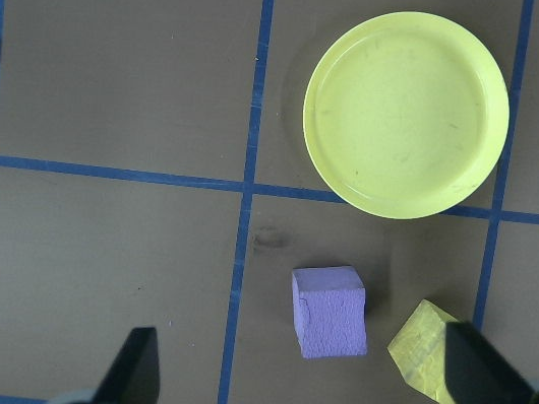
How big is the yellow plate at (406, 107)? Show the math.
Physical size ≈ 18.5 cm
Opposite edges: (405, 12), (405, 217)
Size in pixels = 217 - 12 = 205 px
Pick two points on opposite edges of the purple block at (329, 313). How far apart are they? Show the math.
Physical size ≈ 7.6 cm
Opposite edges: (327, 268), (332, 355)
Size in pixels = sqrt((332 - 327)^2 + (355 - 268)^2) = 87 px
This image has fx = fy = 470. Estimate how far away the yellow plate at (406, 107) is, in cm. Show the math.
Distance = focal length * physical size / size in pixels = 470 * 18.5 / 205 = 42.4 cm
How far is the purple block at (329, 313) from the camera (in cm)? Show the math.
Distance = focal length * physical size / size in pixels = 470 * 7.6 / 87 = 41.1 cm
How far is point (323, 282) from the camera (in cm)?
40.8
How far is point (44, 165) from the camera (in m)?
0.44
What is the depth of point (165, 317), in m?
0.46
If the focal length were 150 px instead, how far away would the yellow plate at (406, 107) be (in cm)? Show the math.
Distance = focal length * physical size / size in pixels = 150 * 18.5 / 205 = 13.5 cm
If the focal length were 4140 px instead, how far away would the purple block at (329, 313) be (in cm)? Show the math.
Distance = focal length * physical size / size in pixels = 4140 * 7.6 / 87 = 361.7 cm
